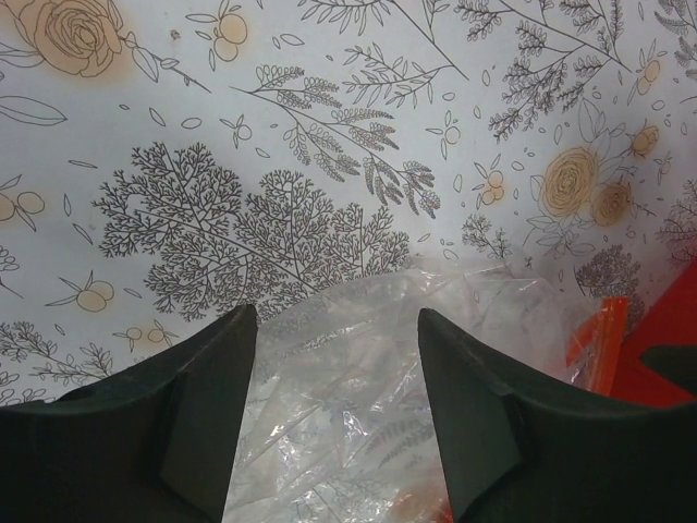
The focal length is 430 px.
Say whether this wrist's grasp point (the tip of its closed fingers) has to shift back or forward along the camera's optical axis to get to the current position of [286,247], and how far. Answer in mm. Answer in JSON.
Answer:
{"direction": "forward", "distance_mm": 46}

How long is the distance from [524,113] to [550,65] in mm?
25

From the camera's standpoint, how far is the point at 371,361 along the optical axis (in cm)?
23.8

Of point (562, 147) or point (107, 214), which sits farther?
point (562, 147)

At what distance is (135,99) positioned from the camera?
0.153m

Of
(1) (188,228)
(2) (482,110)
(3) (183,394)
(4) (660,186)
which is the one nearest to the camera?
(3) (183,394)

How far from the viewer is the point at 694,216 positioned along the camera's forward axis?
0.288 meters

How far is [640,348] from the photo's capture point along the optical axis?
0.992 ft

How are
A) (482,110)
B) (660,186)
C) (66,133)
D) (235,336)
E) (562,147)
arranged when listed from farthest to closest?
(660,186) → (562,147) → (482,110) → (66,133) → (235,336)

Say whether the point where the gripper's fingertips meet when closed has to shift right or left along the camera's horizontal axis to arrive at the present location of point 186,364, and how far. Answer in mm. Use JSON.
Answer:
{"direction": "left", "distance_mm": 31}

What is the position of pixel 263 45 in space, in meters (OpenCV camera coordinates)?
(-0.029, -0.083, 0.160)

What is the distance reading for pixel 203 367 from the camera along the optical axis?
9.5 cm

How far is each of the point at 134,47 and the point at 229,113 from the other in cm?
3.8

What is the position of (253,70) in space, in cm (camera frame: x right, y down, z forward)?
(-3.3, -7.4, 16.2)

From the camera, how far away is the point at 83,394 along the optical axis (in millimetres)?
74

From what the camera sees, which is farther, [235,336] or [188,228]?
[188,228]

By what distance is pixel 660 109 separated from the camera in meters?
0.240

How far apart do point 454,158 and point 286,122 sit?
84 mm

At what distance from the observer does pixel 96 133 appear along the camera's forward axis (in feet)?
0.500

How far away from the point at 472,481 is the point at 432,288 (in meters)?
0.148

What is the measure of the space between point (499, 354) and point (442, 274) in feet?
0.441

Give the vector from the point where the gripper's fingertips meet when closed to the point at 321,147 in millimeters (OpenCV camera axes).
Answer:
(-6, -68, 33)

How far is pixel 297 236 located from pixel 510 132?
118 mm

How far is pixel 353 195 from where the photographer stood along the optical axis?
0.196 meters

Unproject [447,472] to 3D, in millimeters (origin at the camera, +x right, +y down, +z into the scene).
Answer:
(28, 54, 111)

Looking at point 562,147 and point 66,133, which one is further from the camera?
point 562,147

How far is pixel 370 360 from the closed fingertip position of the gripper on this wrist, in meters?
0.096
